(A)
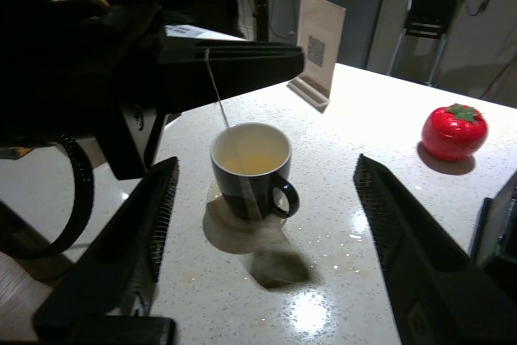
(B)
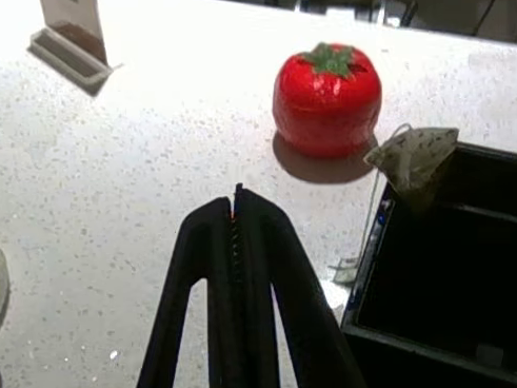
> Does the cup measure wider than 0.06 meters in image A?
yes
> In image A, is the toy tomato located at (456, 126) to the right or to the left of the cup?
right
